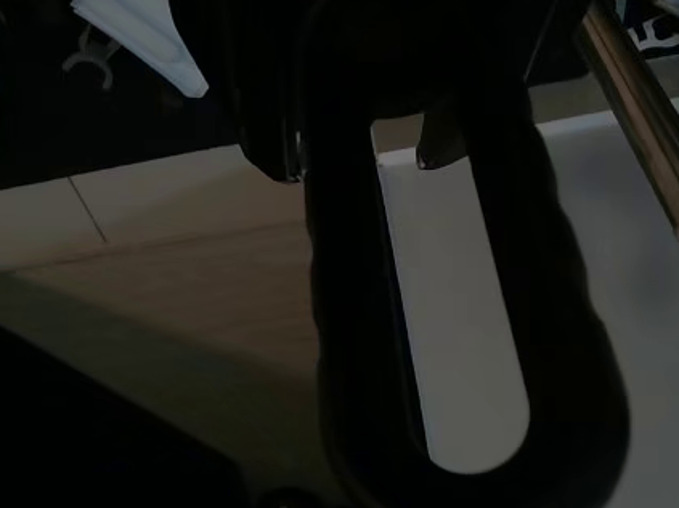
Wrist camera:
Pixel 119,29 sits 69.7 centimetres from the camera.
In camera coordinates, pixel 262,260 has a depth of 99.8 centimetres.
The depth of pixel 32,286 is 99.4 centimetres.
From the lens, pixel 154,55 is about 72.1 centimetres away.
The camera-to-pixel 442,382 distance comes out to 59.7 centimetres.
